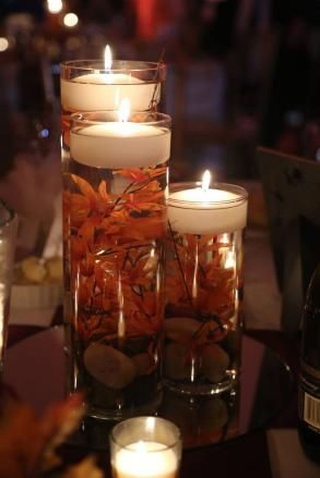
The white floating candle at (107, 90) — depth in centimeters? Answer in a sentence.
The depth of the white floating candle at (107, 90) is 108.2 cm.
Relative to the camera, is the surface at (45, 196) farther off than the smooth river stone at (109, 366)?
yes
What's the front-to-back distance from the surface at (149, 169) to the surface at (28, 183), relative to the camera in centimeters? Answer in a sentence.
Along the optical axis, the surface at (28, 183) is offset behind the surface at (149, 169) by 39.9 cm.
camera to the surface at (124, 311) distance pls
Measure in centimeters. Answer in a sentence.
The camera sees the surface at (124, 311) at a depth of 104.5 cm.
